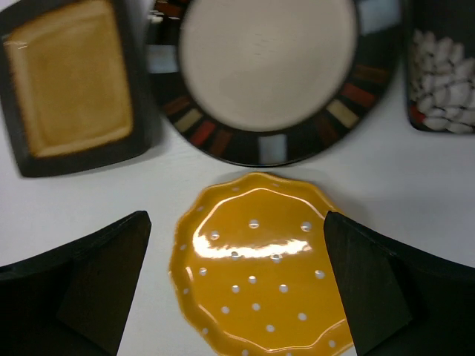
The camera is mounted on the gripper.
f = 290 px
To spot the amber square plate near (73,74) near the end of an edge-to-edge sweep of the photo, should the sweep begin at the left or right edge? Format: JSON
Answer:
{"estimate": "right"}
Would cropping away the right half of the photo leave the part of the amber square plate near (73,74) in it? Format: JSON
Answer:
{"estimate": "yes"}
